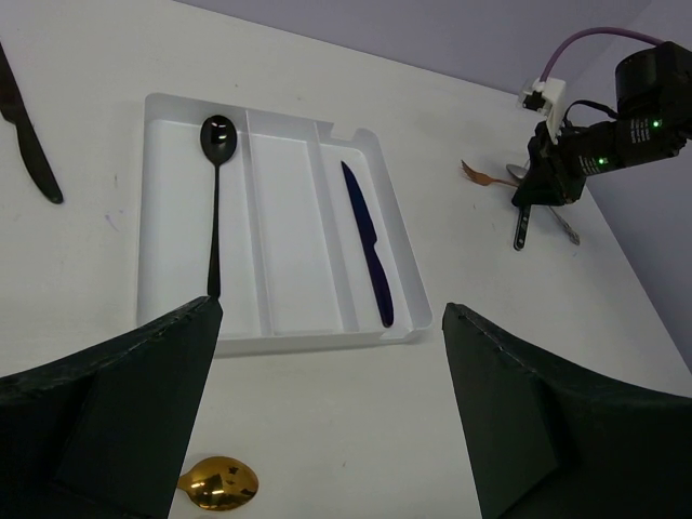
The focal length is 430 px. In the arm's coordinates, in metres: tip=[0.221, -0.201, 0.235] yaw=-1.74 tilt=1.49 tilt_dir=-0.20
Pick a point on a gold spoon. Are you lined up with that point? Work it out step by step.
Gold spoon: pixel (220, 483)
Spot straight below the gripper: (213, 438)
Offset right in the picture ≈ 0.009 m
Offset up in the picture ≈ -0.031 m
Picture right, in the arm's axes = (cos(yaw), sin(yaw)) = (cos(-1.74), sin(-1.74)) = (-0.168, -0.986)
Picture up, in the arm's axes = (-sin(yaw), cos(yaw)) = (0.986, -0.168)
Move = offset right × picture right + offset up × picture up = 0.009 × (-0.168, -0.986) + (-0.031) × (0.986, -0.168) = (-0.032, -0.004) m
Goal = tip + move = (0.221, -0.201) + (-0.032, -0.004) = (0.189, -0.205) m
Length of the move = √((-0.032)² + (-0.004)²) = 0.032 m
Lined up (within 0.02 m)? 0.032 ≥ 0.02, so no
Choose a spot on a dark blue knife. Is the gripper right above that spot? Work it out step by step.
Dark blue knife: pixel (366, 227)
Spot straight below the gripper: (213, 438)
Offset right in the picture ≈ 0.123 m
Offset up in the picture ≈ 0.235 m
Picture right, in the arm's axes = (cos(yaw), sin(yaw)) = (cos(-1.74), sin(-1.74)) = (-0.168, -0.986)
Picture up, in the arm's axes = (-sin(yaw), cos(yaw)) = (0.986, -0.168)
Move = offset right × picture right + offset up × picture up = 0.123 × (-0.168, -0.986) + 0.235 × (0.986, -0.168) = (0.211, -0.161) m
Goal = tip + move = (0.221, -0.201) + (0.211, -0.161) = (0.432, -0.362) m
Length of the move = √(0.211² + (-0.161)²) = 0.265 m
Lined up (within 0.02 m)? 0.265 ≥ 0.02, so no
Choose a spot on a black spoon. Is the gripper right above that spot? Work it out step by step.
Black spoon: pixel (217, 135)
Spot straight below the gripper: (213, 438)
Offset right in the picture ≈ -0.054 m
Offset up in the picture ≈ 0.281 m
Picture right, in the arm's axes = (cos(yaw), sin(yaw)) = (cos(-1.74), sin(-1.74)) = (-0.168, -0.986)
Picture up, in the arm's axes = (-sin(yaw), cos(yaw)) = (0.986, -0.168)
Move = offset right × picture right + offset up × picture up = -0.054 × (-0.168, -0.986) + 0.281 × (0.986, -0.168) = (0.286, 0.006) m
Goal = tip + move = (0.221, -0.201) + (0.286, 0.006) = (0.507, -0.195) m
Length of the move = √(0.286² + 0.006²) = 0.286 m
Lined up (within 0.02 m)? 0.286 ≥ 0.02, so no
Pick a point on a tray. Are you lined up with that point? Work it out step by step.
Tray: pixel (296, 287)
Spot straight below the gripper: (213, 438)
Offset right in the picture ≈ 0.053 m
Offset up in the picture ≈ 0.143 m
Picture right, in the arm's axes = (cos(yaw), sin(yaw)) = (cos(-1.74), sin(-1.74)) = (-0.168, -0.986)
Picture up, in the arm's axes = (-sin(yaw), cos(yaw)) = (0.986, -0.168)
Move = offset right × picture right + offset up × picture up = 0.053 × (-0.168, -0.986) + 0.143 × (0.986, -0.168) = (0.132, -0.076) m
Goal = tip + move = (0.221, -0.201) + (0.132, -0.076) = (0.353, -0.277) m
Length of the move = √(0.132² + (-0.076)²) = 0.152 m
Lined up (within 0.02 m)? 0.152 ≥ 0.02, so no
